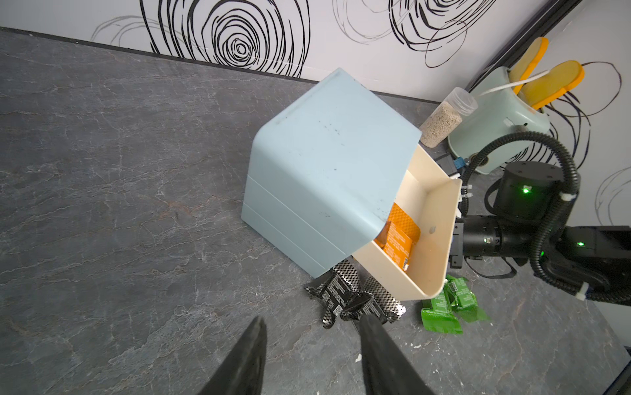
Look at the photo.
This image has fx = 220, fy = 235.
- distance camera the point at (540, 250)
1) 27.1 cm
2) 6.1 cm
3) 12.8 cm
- 1
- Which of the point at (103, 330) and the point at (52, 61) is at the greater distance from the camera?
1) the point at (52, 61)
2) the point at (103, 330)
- 1
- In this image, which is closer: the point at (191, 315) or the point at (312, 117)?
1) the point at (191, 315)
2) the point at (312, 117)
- 2
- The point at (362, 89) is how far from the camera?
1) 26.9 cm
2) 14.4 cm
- 1
